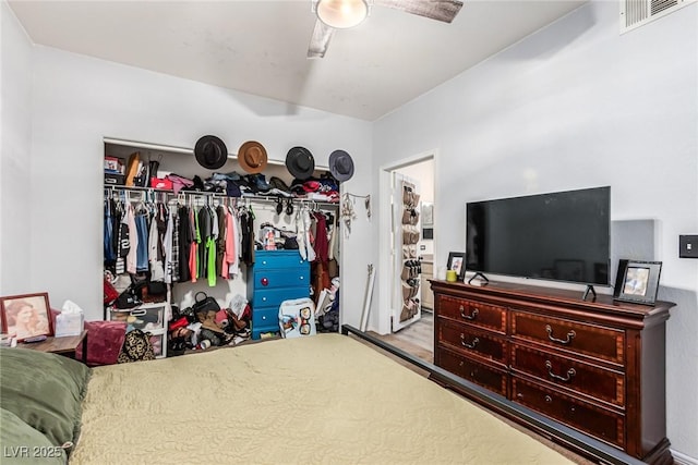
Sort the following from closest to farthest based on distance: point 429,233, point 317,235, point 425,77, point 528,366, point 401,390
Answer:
point 401,390 → point 528,366 → point 425,77 → point 317,235 → point 429,233

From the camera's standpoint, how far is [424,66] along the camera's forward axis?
2.96m

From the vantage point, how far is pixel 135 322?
315cm

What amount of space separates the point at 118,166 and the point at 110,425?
2.87m

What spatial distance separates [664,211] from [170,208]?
389cm

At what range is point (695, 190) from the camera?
1733 millimetres

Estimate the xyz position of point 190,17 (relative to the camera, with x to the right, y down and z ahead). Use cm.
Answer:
(-111, -151, 232)

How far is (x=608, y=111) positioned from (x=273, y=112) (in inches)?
118

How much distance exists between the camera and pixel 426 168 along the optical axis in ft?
18.8

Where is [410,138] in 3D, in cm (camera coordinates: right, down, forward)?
(69, -105, 372)

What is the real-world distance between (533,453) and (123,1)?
317 centimetres

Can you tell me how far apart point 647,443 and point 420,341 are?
7.65ft

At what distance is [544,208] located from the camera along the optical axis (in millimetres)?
2197

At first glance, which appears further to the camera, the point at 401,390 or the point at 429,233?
the point at 429,233

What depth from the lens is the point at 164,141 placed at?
10.3 ft

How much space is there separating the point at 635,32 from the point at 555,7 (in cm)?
51

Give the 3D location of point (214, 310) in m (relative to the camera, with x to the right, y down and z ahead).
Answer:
(-1.53, 0.89, 3.76)

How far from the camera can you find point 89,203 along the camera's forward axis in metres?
2.83

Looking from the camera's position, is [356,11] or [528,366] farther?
[528,366]

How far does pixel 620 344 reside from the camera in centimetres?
165

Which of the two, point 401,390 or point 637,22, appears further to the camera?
point 637,22

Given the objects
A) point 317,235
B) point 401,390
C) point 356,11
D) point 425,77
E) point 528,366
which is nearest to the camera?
point 401,390

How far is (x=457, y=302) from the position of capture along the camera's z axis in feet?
8.29
